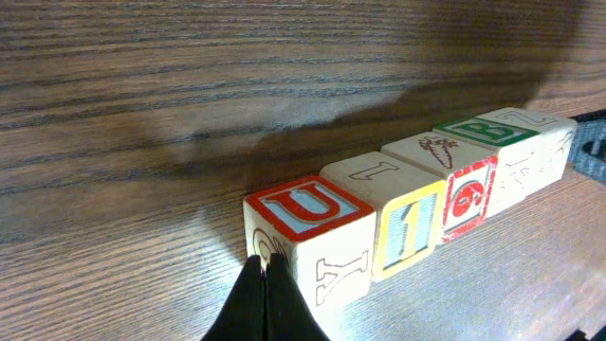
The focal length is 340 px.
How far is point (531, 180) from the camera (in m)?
0.145
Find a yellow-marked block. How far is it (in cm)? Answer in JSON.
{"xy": [400, 189], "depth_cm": 10.7}
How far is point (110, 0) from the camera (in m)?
0.078
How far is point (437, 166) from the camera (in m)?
0.118
